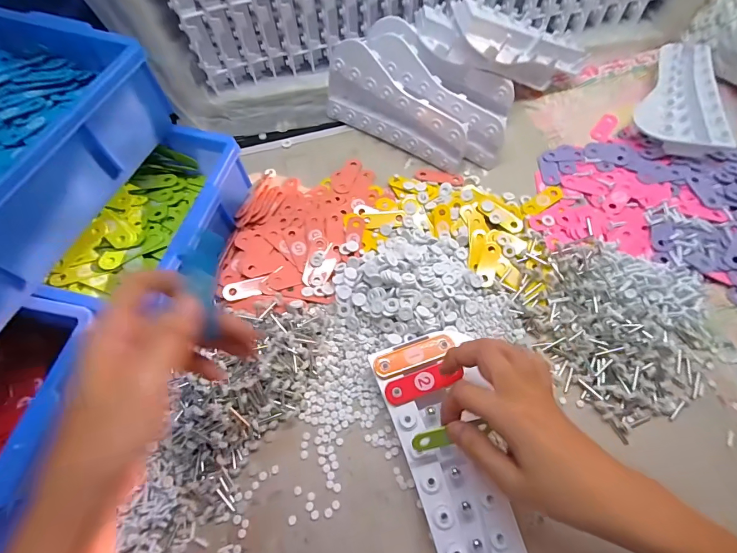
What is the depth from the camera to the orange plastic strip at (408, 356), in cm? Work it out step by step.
Edge pixels: (373, 370), (454, 342)
Actual span across the line of sight ≈ 8.9 cm
Span in the image = √((454 - 373)² + (370 - 342)²) = 86 px
Focal length ≈ 370 px
Distance = focal length × actual span / span in the image = 370 × 8.9 / 86 = 38.3 cm
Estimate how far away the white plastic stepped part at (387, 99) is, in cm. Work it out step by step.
Edge pixels: (329, 71), (467, 137)
Actual span across the line of sight ≈ 21.7 cm
Span in the image = √((467 - 329)² + (137 - 71)²) = 153 px
Distance = focal length × actual span / span in the image = 370 × 21.7 / 153 = 52.5 cm
